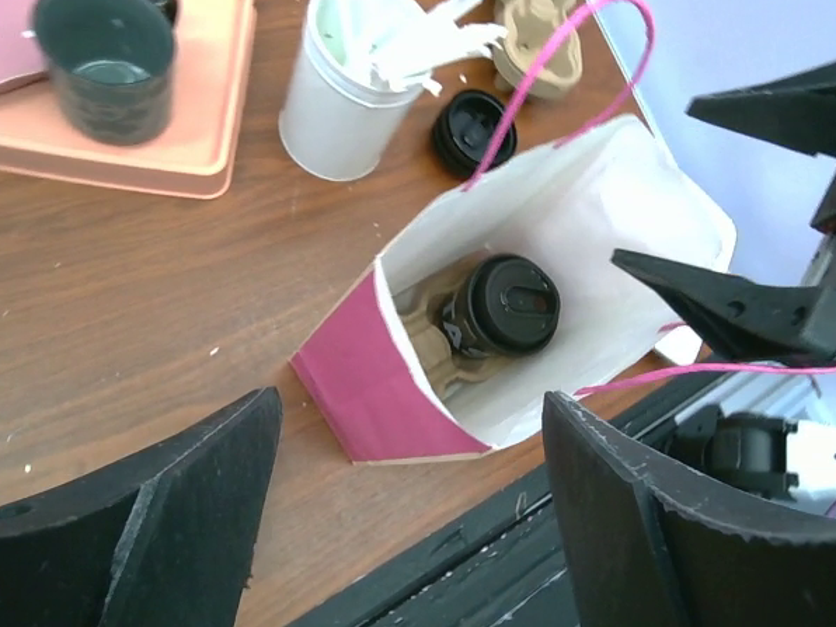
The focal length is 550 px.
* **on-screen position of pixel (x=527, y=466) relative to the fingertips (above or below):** below
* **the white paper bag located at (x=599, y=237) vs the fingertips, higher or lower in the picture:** higher
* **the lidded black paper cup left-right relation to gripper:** right
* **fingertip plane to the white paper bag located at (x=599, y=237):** 23.6 centimeters
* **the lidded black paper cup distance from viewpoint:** 44.4 centimeters
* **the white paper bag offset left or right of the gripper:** 13.1 centimeters to the right
